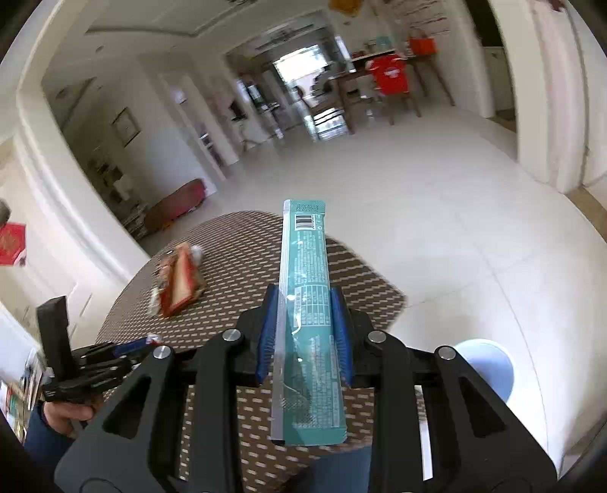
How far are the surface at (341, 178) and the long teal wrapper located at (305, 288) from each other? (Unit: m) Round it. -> 2.0 m
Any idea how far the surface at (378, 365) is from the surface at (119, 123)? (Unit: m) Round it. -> 4.2 m
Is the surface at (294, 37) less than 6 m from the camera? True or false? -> true
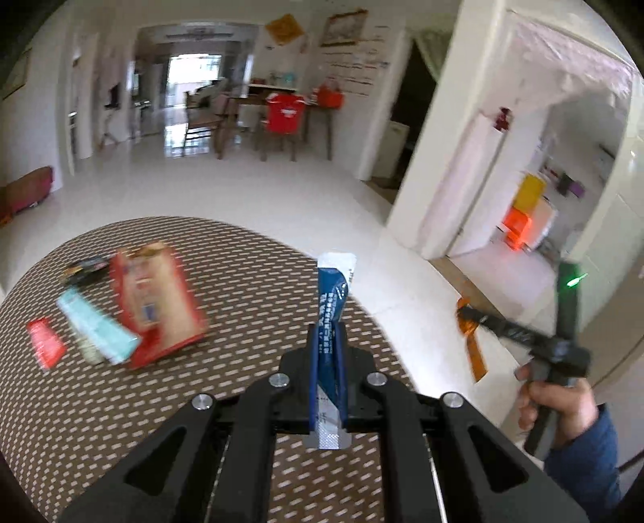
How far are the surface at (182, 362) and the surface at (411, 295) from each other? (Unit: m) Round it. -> 1.5 m
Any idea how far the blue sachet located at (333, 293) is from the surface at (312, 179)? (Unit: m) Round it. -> 2.6 m
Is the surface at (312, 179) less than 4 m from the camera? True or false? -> true
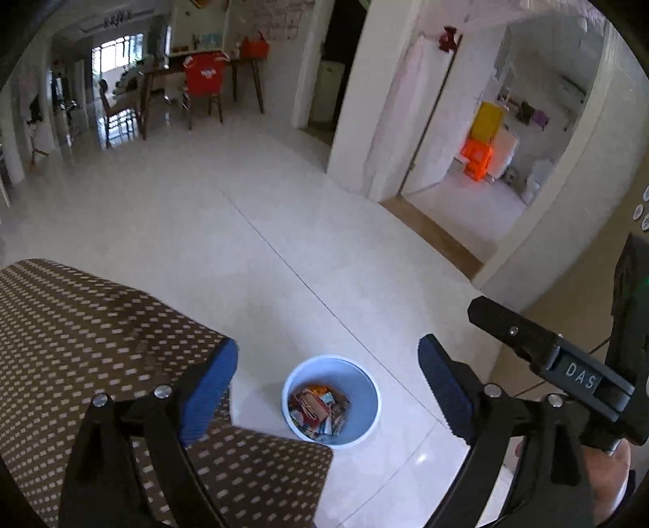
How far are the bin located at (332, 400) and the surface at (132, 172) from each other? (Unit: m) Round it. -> 2.1 m
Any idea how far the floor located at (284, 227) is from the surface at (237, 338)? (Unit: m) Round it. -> 0.7 m
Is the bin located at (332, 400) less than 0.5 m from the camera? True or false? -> false
